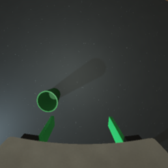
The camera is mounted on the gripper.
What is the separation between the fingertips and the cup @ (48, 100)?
~29.1 cm
